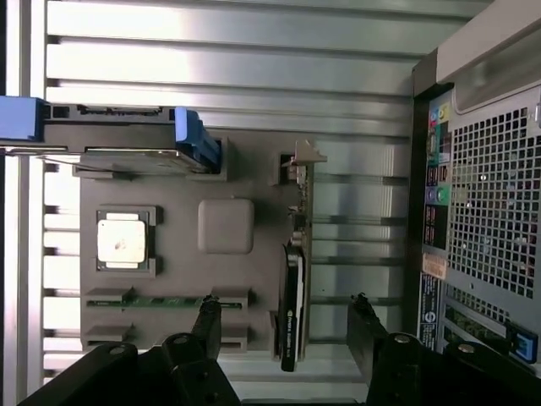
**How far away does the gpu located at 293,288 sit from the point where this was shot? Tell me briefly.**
The gpu located at 293,288 has a depth from the camera of 24.2 cm.

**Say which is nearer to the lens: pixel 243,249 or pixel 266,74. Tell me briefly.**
Weighing pixel 243,249 against pixel 266,74 for camera distance, the nearer is pixel 243,249.

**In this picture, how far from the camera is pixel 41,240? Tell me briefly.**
Pixel 41,240 appears at a camera distance of 31.5 cm.

